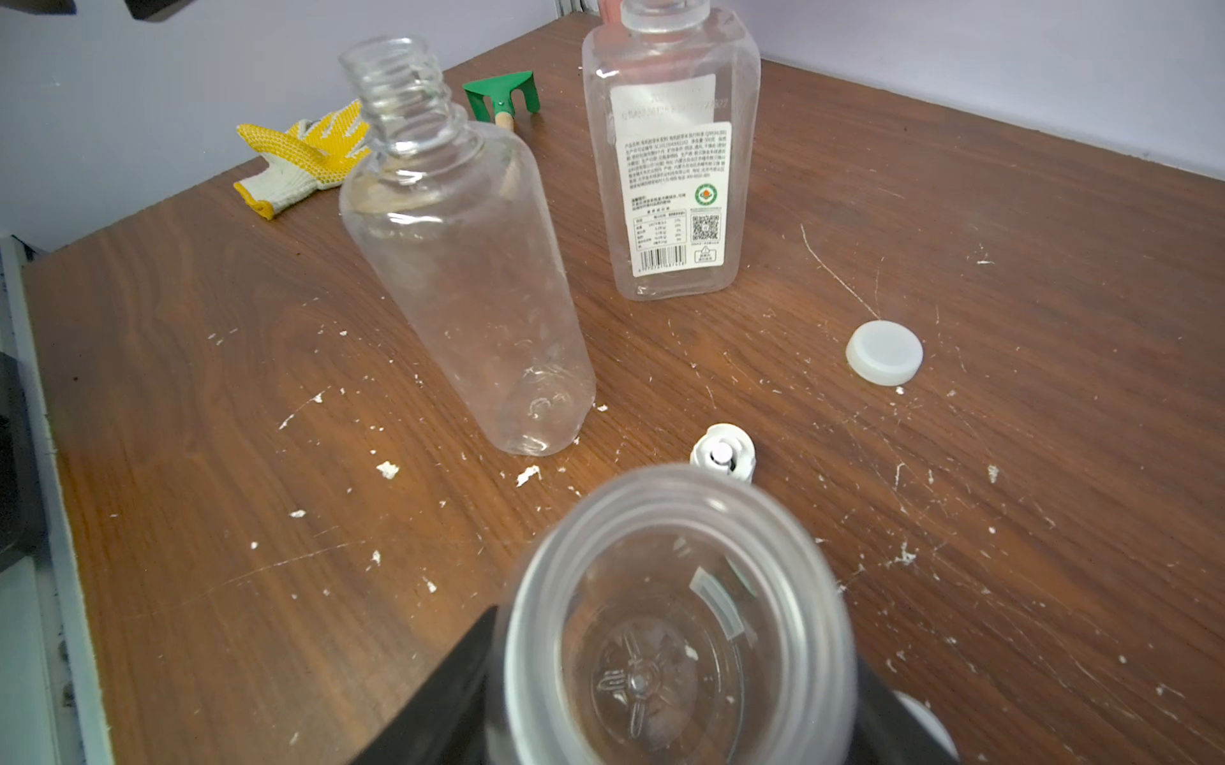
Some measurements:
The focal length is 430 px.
Is `depth(the flat white cap at x=885, y=352) - depth(the rounded bottle at x=464, y=278)` positive or negative? Format: JSON
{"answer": "positive"}
If paint floods the photo upward from the bottom, does the square labelled bottle at x=668, y=167 stay clear of it longer than the flat white cap at x=885, y=352? Format: JSON
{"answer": "yes"}
A tally swapped the sizes of the two items. Which item, the rounded bottle at x=464, y=278 or the flat white cap at x=885, y=352, did it record as the large one? Format: JSON
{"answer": "the flat white cap"}
If the image were wrongly displayed as its mirror image, which way would one look from the rounded bottle at x=464, y=278 to find the flat white cap at x=885, y=352, right or left? Format: JSON
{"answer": "left"}
With depth measured from the camera, does `depth(the square labelled bottle at x=668, y=167) < depth(the slim cylindrical bottle at x=677, y=616)` hold? Format: JSON
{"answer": "no"}
To stop the rounded bottle at x=464, y=278 from being pushed sideways into the slim cylindrical bottle at x=677, y=616, which side of the rounded bottle at x=464, y=278 should a stopper go on, left or right, as the camera sees it? Format: JSON
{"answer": "right"}
